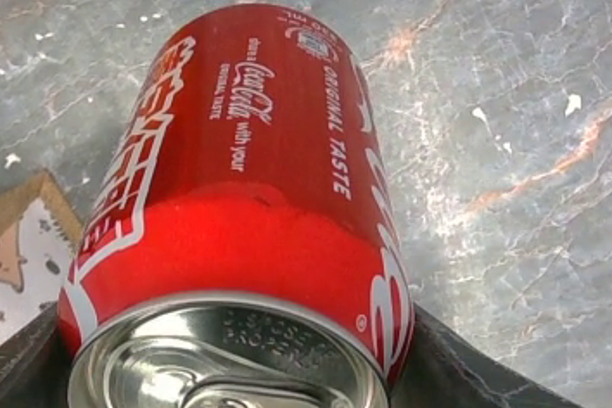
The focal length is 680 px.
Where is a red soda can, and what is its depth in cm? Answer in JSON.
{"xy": [239, 310], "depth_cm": 10.1}
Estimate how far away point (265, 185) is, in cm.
11.0
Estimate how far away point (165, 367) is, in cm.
11.0
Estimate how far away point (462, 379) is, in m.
0.097
